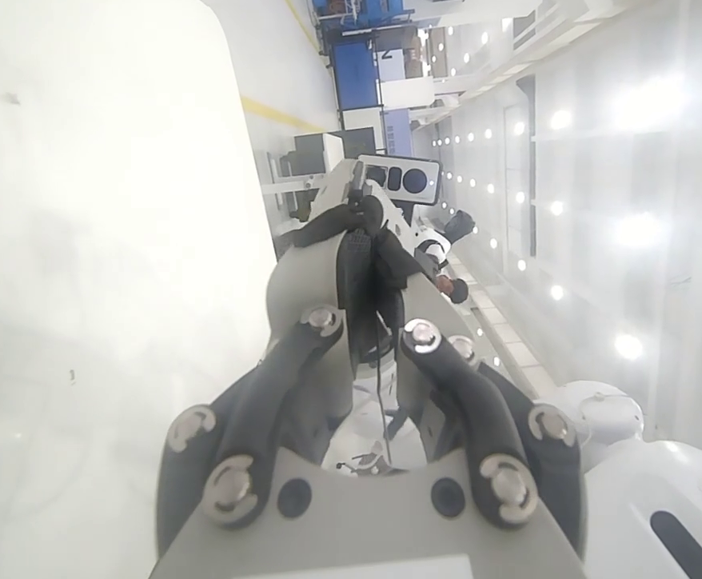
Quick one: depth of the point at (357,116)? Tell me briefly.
The depth of the point at (357,116) is 5.40 metres.

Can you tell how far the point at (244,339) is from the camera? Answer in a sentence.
The camera sees the point at (244,339) at a depth of 0.61 metres.

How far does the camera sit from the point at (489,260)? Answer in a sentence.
Relative to the camera, the point at (489,260) sits at a depth of 6.55 metres.

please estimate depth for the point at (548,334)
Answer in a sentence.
Measured from the camera, the point at (548,334) is 5.40 metres away.

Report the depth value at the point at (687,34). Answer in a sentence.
From where the picture was taken, the point at (687,34) is about 2.84 metres away.

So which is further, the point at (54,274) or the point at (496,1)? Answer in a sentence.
Looking at the point at (54,274) and the point at (496,1), the one further back is the point at (496,1).

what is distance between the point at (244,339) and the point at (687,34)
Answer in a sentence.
Measured point to point, the point at (244,339) and the point at (687,34) are 4.76 metres apart.

